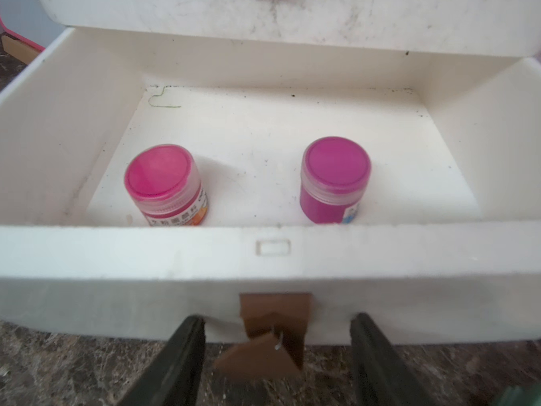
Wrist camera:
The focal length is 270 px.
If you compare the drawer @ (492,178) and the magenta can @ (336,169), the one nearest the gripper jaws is the magenta can.
